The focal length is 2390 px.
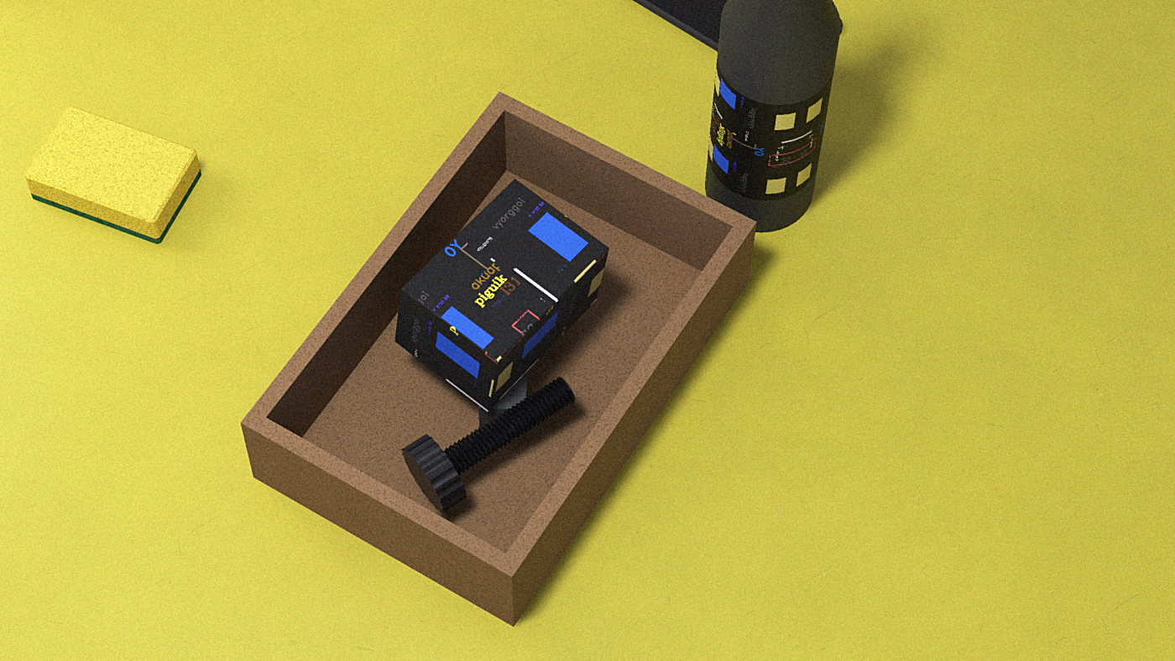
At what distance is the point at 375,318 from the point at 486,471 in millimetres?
128

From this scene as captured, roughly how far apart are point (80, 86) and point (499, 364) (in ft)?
1.400

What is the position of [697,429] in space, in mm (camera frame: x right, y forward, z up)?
(72, 1575, -65)

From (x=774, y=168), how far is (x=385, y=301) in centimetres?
27.2

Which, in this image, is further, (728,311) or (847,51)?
(847,51)

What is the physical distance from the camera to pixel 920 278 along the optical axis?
1.636m

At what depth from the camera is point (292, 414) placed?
1.529 m

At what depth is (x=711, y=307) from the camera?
5.148 feet

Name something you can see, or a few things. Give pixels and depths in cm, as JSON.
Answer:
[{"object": "bolt", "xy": [479, 444], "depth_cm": 151.8}]

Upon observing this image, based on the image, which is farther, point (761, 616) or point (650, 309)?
point (650, 309)

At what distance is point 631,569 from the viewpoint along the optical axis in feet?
4.995

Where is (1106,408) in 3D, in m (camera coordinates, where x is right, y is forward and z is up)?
(0.344, 1.586, -0.052)

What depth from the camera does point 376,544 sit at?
152.3 cm

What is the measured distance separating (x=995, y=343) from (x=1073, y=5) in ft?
0.984

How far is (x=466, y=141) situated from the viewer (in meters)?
1.598

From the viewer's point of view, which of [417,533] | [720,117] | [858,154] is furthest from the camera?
[858,154]

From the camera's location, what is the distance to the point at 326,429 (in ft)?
5.144

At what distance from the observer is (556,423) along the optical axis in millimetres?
1572
